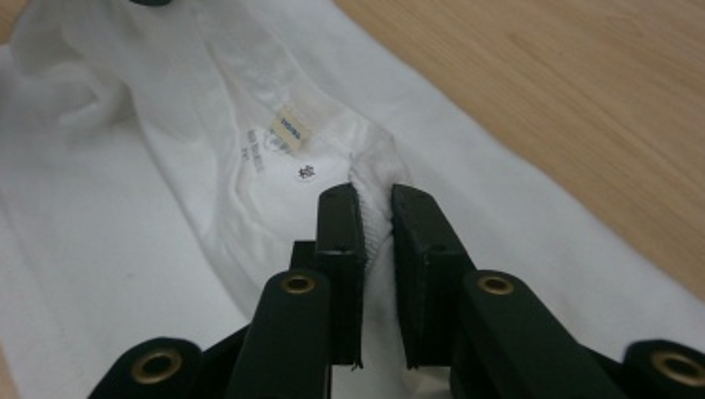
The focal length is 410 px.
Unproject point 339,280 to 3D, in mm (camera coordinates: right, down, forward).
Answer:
(-3, 15, 77)

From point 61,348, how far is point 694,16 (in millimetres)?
359

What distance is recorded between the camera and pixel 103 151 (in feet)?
0.62

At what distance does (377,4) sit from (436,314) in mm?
214

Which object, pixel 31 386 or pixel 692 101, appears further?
pixel 692 101

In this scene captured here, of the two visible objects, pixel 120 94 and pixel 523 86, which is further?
pixel 523 86

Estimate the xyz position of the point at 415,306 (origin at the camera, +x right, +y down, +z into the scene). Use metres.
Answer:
(0.012, 0.021, 0.080)

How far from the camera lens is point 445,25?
0.24 m

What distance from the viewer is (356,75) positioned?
0.21m

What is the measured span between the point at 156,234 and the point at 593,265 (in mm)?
181

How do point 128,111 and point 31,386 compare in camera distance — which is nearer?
point 31,386

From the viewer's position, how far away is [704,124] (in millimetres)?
207

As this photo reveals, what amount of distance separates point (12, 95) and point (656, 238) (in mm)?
313

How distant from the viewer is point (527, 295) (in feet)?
0.22

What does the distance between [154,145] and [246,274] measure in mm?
81

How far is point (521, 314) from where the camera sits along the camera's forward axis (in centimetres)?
6.3

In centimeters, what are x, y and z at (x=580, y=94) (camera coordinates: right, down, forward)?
(11.7, -5.4, 21.4)

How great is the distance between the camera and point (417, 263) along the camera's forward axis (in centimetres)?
7.7

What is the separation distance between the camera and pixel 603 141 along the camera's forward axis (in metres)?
0.20

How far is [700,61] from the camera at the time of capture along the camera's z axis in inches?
8.93

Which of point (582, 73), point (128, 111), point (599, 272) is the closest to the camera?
point (599, 272)

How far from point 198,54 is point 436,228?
0.392 ft

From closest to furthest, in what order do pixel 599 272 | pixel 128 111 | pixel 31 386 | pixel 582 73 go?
1. pixel 31 386
2. pixel 599 272
3. pixel 128 111
4. pixel 582 73
